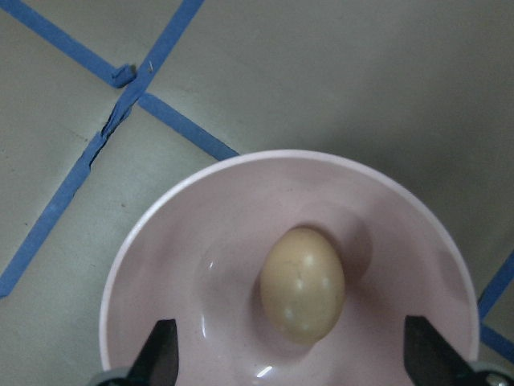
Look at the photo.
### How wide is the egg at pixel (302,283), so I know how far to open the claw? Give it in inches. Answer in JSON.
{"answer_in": 1.6}

